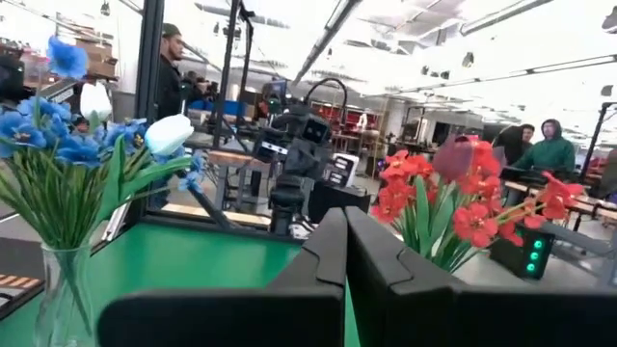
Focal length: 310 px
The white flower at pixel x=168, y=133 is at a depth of 30 centimeters.
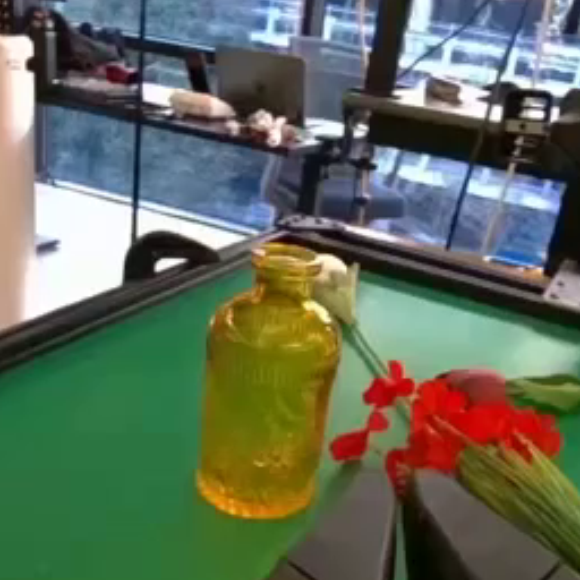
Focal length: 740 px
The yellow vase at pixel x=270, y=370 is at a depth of 34 centimeters.
